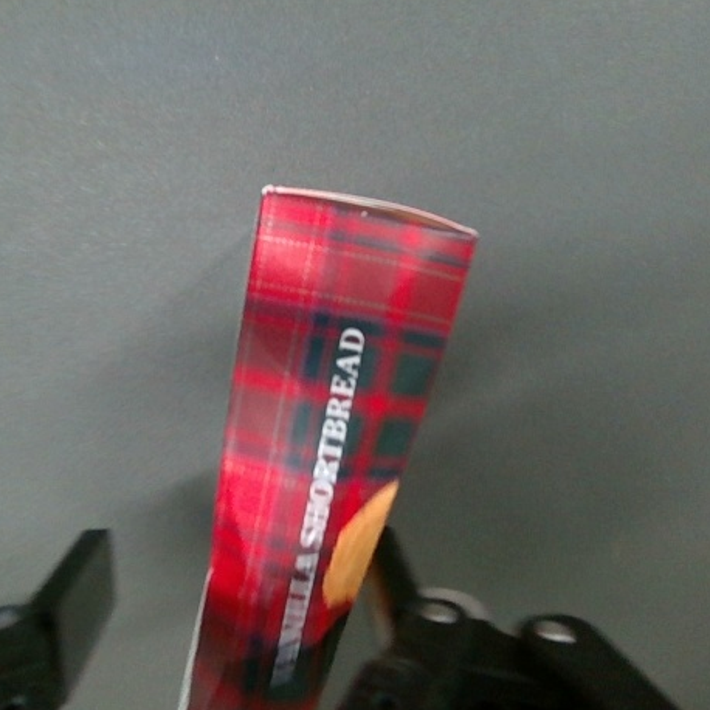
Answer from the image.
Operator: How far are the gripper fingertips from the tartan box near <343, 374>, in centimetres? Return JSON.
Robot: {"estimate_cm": 7.2}
